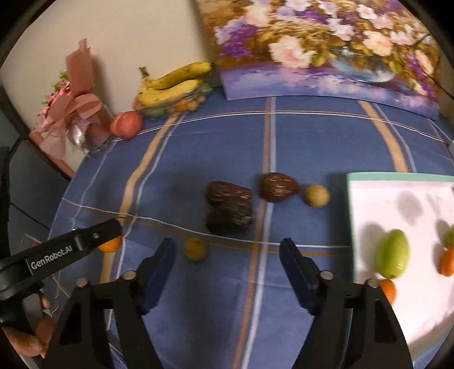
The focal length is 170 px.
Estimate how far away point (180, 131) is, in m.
0.32
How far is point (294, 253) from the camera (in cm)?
8.6
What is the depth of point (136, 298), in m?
0.06
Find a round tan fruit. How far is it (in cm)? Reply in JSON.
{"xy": [316, 195], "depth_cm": 16.5}
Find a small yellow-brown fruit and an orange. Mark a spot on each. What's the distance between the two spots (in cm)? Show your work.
Small yellow-brown fruit: at (195, 249), depth ≈ 17.7 cm
Orange: at (111, 244), depth ≈ 14.6 cm
Difference across the image ≈ 8.7 cm
Depth difference = 17.7 - 14.6 = 3.1 cm
Distance = √(difference across the image² + depth difference²) = √(8.7² + 3.1²) = 9.2 cm
